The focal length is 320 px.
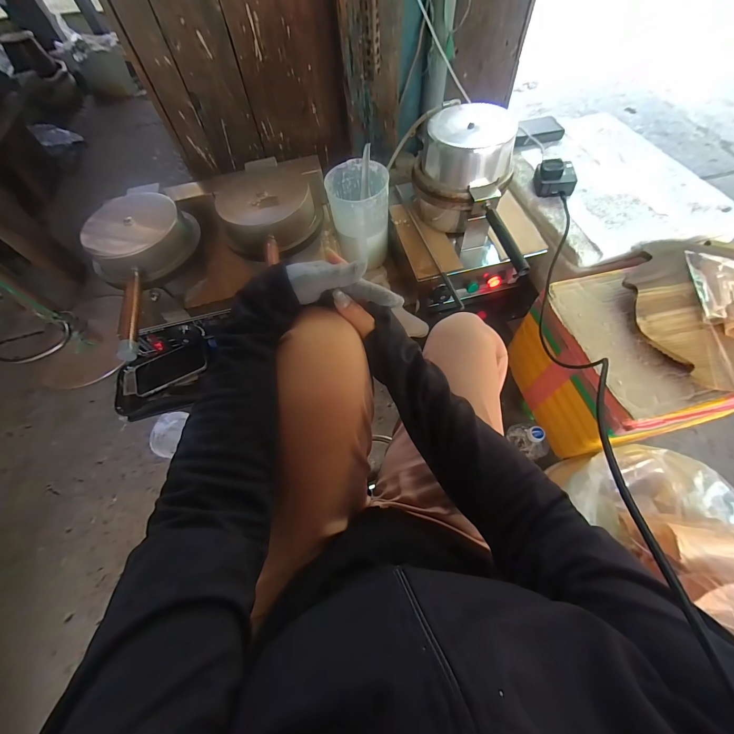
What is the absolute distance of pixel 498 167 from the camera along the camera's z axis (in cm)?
59.6

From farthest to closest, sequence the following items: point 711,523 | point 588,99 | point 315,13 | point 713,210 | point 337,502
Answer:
point 588,99 > point 315,13 > point 713,210 > point 711,523 > point 337,502

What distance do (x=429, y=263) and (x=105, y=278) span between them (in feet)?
2.070

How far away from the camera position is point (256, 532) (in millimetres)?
266

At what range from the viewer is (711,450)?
816mm

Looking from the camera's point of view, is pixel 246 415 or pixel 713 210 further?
pixel 713 210

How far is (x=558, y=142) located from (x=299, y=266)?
2.868 ft

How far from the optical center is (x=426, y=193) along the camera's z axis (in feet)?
2.044

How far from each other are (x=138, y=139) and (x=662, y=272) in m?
2.371

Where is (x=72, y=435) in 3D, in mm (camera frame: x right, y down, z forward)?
(-876, 203, 959)

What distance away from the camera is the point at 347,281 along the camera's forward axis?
0.322m

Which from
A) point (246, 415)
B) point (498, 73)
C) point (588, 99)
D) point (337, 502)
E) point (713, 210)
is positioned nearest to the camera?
point (246, 415)

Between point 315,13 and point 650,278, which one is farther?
point 315,13

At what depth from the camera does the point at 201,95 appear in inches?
32.55

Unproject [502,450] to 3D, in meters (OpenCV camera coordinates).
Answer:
(0.135, 0.083, 0.322)

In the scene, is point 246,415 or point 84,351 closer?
point 246,415

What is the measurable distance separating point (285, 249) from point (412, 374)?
404 millimetres

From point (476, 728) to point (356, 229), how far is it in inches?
27.36

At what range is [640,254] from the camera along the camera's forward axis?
603 mm

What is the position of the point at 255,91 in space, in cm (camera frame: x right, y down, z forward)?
(-29.4, -72.4, 84.7)

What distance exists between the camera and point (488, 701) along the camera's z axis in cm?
12.7

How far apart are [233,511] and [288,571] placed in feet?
0.346

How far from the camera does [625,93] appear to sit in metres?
1.689
